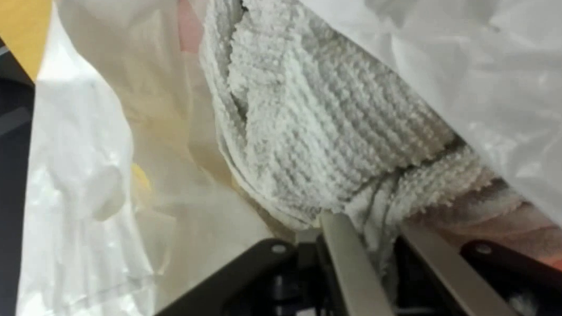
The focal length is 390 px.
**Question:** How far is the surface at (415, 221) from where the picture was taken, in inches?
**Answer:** 5.1 in.

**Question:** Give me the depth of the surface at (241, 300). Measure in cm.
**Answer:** That's 9.5 cm.

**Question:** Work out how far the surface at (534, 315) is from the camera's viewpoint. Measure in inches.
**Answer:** It's 4.1 in away.

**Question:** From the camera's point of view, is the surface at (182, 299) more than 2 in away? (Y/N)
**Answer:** Y

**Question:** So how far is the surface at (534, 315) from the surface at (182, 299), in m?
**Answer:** Around 0.093 m.

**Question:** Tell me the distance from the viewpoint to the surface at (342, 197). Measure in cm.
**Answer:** The depth is 13.2 cm.

